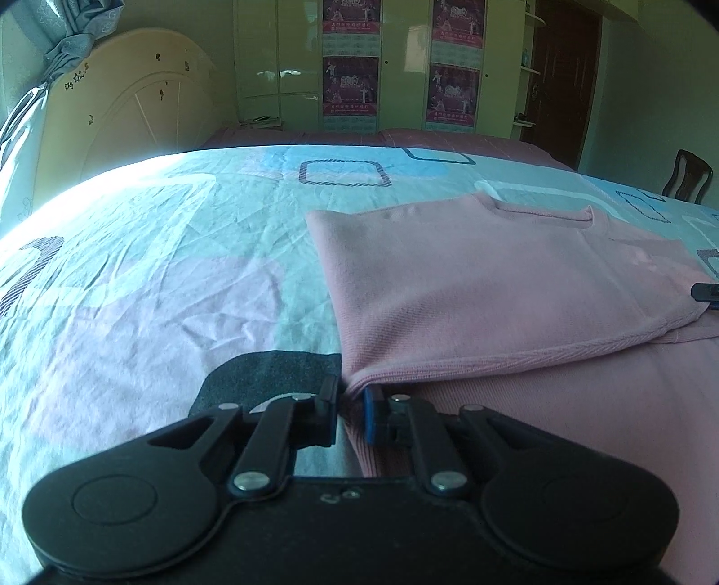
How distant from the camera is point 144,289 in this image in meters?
0.20

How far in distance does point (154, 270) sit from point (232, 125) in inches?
79.93

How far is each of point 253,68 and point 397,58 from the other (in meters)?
1.00

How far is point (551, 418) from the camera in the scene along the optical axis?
0.445 feet

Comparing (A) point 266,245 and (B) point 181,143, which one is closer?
(A) point 266,245

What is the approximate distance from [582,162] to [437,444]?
3963 millimetres

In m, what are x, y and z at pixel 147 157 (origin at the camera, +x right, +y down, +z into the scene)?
(-0.709, -0.513, 0.917)

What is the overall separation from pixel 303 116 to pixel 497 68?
1503mm

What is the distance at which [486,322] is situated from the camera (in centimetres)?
17.9

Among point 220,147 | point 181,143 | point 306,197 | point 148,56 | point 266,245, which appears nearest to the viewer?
point 266,245

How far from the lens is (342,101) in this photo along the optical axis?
2.04 m

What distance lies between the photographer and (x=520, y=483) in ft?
0.18

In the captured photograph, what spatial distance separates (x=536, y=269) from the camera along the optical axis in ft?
0.73

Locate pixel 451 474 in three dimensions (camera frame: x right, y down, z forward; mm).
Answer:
(20, 35, 61)

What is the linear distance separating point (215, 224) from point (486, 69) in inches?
100.72

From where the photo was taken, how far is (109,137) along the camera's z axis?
2.249 feet

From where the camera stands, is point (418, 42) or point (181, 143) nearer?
point (181, 143)

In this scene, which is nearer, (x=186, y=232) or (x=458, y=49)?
(x=186, y=232)

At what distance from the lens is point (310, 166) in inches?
15.90

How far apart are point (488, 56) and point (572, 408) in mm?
2651

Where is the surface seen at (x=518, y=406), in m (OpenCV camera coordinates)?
(0.079, 0.048, 0.142)

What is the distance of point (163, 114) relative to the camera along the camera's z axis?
0.96m

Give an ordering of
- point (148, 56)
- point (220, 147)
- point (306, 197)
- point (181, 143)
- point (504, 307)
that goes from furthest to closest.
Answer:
point (220, 147) → point (181, 143) → point (148, 56) → point (306, 197) → point (504, 307)
